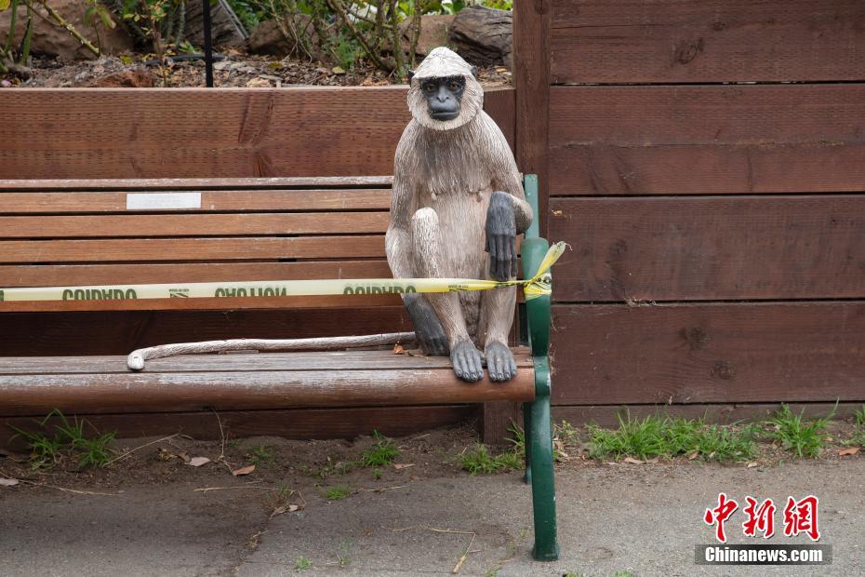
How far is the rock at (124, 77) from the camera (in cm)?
402.7
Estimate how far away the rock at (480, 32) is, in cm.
427.7
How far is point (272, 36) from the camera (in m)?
4.637
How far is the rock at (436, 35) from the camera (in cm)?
445.3
